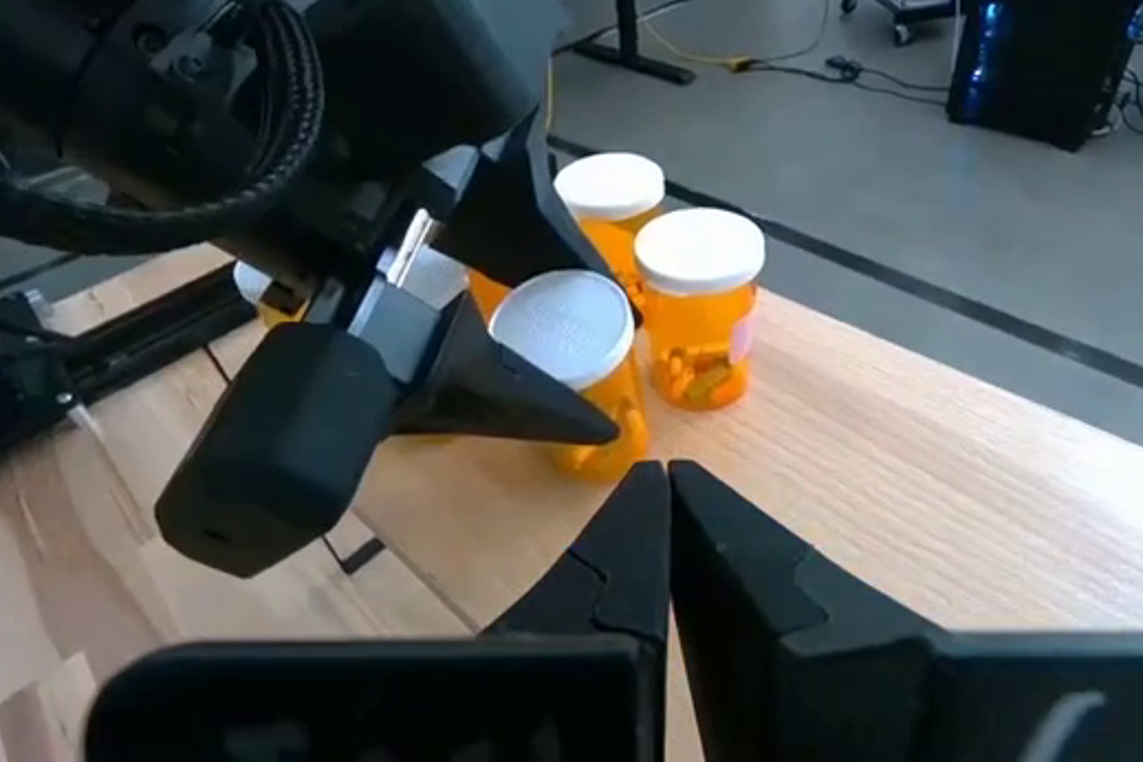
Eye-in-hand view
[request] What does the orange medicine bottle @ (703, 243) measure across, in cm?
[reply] Something like 3.8 cm.
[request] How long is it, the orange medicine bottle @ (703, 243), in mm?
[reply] close to 75 mm
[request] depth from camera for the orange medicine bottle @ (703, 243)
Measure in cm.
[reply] Estimated at 25.8 cm.
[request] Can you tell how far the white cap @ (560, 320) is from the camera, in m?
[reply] Maybe 0.238 m.
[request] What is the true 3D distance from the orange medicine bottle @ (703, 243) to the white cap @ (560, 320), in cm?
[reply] Approximately 6.1 cm.
